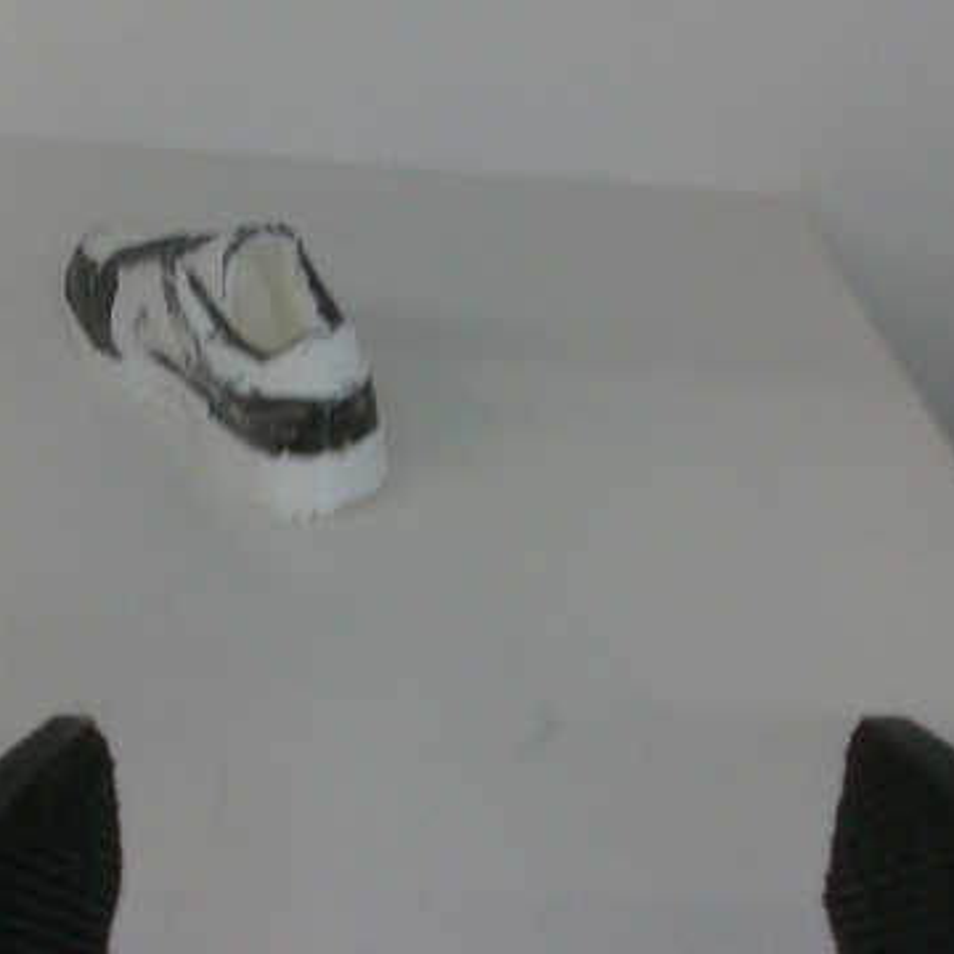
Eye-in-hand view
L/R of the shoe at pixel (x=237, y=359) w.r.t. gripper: Left
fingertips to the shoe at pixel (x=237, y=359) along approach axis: 24.6 cm
